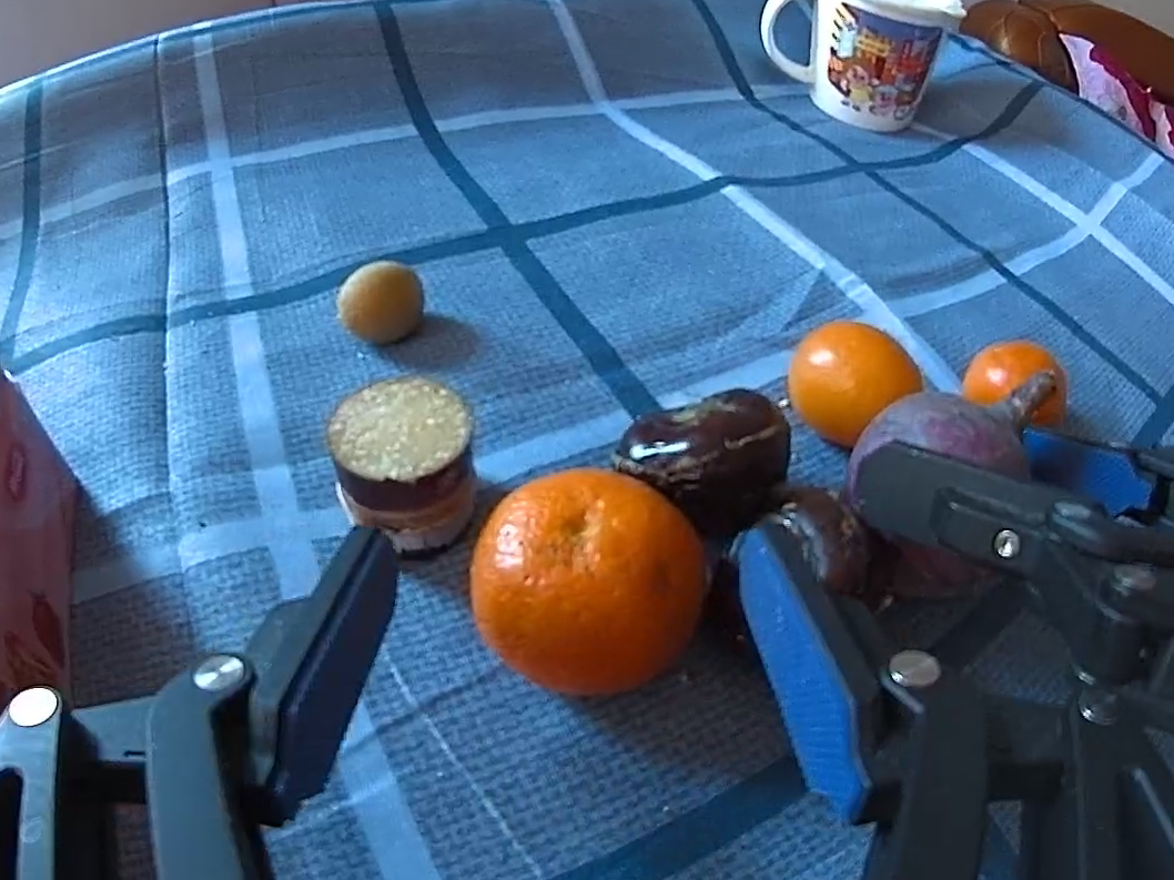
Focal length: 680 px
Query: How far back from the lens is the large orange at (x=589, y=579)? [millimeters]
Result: 118
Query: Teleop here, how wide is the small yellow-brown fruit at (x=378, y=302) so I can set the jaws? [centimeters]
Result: 2.8
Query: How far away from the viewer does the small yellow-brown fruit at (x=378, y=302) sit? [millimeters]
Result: 204
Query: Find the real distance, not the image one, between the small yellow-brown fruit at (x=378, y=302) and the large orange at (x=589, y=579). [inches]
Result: 4.8
